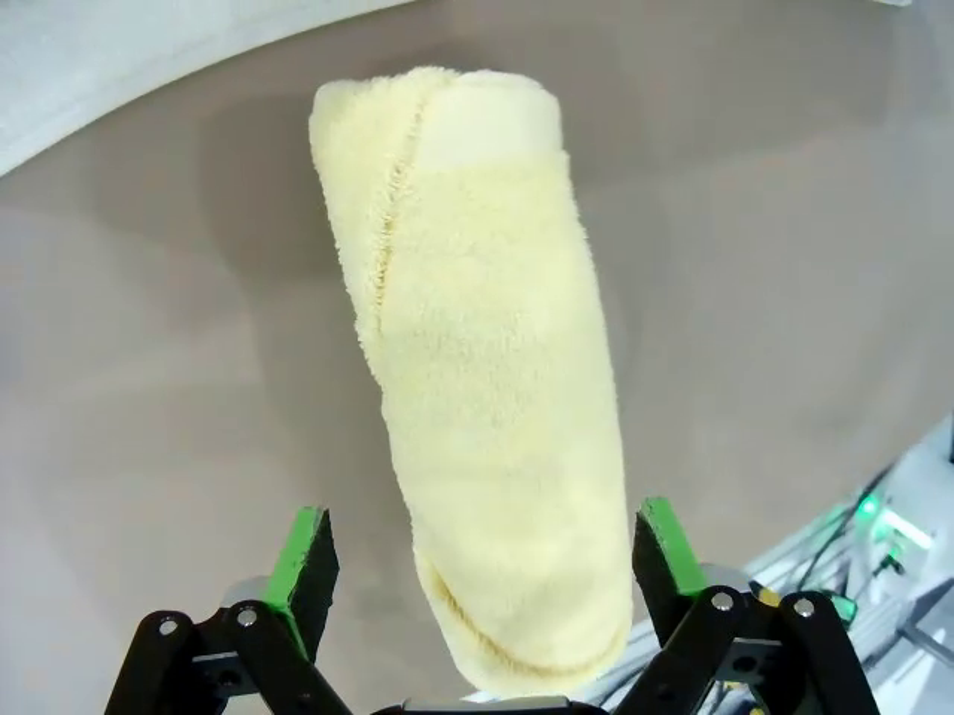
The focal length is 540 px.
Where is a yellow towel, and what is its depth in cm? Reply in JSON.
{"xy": [477, 386], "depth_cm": 14.6}
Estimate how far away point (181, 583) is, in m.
0.201
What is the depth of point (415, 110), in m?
0.130
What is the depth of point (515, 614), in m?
0.162
